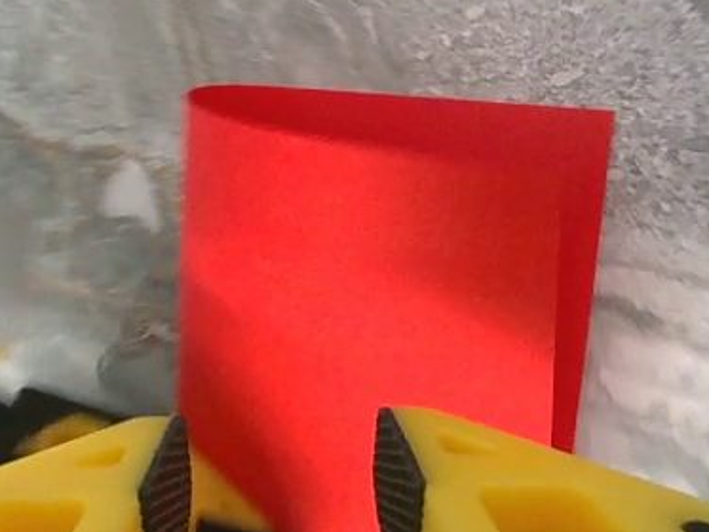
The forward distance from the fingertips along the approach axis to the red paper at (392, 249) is two inches.
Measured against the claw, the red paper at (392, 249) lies right.
